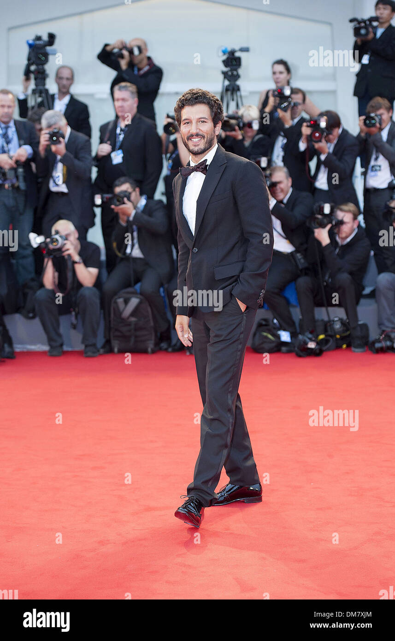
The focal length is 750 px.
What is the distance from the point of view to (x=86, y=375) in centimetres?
532

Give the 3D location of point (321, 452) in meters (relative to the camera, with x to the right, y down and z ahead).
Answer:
(0.55, 0.59, 3.36)

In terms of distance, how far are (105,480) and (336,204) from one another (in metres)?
3.99

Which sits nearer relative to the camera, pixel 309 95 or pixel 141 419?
pixel 141 419

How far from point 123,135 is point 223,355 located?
4255 millimetres

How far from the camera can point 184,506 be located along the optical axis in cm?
243

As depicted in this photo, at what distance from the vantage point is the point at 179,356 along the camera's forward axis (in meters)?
6.09

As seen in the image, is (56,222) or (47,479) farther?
(56,222)

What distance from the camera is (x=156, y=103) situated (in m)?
9.47

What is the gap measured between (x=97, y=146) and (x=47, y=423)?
6107 millimetres

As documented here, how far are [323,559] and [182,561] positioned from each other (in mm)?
409

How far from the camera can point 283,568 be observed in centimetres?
211

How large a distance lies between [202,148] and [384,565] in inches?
56.4

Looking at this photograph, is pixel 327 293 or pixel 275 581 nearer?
pixel 275 581

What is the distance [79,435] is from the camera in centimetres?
371

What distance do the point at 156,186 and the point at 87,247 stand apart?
790 mm

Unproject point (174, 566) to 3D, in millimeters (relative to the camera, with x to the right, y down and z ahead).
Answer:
(-66, 701, 2129)

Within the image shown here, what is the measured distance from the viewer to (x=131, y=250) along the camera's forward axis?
6.18 meters

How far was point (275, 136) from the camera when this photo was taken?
6.58 meters

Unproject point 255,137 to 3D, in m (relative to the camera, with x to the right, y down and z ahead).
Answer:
(0.50, -1.59, 6.50)

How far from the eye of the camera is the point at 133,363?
18.9 feet

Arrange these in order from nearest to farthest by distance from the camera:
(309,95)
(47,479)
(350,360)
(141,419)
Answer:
(47,479)
(141,419)
(350,360)
(309,95)
